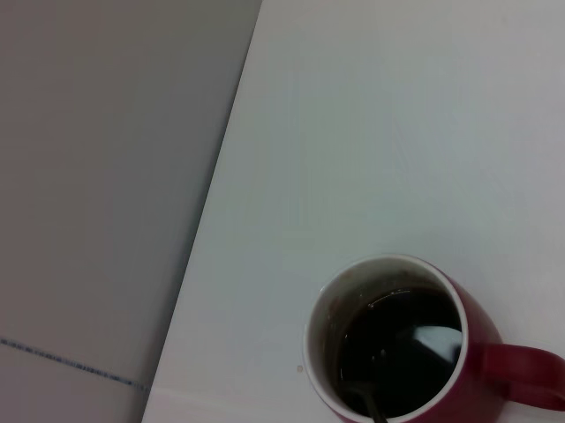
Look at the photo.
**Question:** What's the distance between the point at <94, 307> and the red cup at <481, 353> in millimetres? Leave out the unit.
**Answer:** 248

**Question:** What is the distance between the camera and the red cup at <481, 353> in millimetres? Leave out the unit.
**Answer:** 241

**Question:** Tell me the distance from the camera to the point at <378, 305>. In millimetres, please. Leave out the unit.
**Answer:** 307

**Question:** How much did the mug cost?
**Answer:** Can't tell from the photo.

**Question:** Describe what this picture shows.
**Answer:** A red mug with a pale interior, holding a dark liquid, sits on a white surface next to a grey panel.

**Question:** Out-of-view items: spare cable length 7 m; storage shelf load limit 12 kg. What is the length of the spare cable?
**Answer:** 7 m

